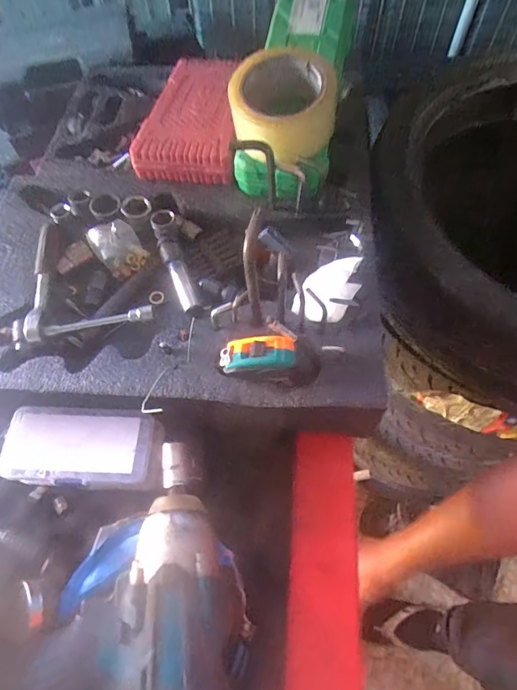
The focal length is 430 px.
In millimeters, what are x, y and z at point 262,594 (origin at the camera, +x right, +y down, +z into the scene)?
(4, 211, 365)

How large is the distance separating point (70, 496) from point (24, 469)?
0.167 ft

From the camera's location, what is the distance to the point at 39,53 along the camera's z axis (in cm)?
92.2

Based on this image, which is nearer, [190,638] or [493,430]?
[190,638]

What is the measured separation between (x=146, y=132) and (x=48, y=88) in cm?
55.1

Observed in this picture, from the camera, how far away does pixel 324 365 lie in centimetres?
37.8

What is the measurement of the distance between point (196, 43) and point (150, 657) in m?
1.405

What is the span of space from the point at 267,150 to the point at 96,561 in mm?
404

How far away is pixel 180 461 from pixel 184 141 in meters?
0.345

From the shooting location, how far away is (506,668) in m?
0.600

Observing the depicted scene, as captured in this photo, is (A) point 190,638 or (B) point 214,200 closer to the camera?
(A) point 190,638

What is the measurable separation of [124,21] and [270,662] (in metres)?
1.138

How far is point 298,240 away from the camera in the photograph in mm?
459

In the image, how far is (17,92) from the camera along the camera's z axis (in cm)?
88.0

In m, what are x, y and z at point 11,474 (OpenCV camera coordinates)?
(-0.216, 0.113, 0.377)

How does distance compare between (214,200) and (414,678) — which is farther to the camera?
(414,678)

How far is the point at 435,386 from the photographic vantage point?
23.81 inches

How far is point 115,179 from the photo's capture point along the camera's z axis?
51.8 centimetres

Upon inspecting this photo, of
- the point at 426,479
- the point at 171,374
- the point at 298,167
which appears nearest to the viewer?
the point at 171,374

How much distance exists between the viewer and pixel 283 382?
37.0cm

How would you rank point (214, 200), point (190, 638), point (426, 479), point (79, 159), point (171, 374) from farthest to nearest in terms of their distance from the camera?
point (426, 479) → point (79, 159) → point (214, 200) → point (171, 374) → point (190, 638)

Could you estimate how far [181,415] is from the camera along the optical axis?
41.5 centimetres

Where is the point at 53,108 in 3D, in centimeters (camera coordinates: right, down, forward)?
(-42.7, -49.3, 89.9)
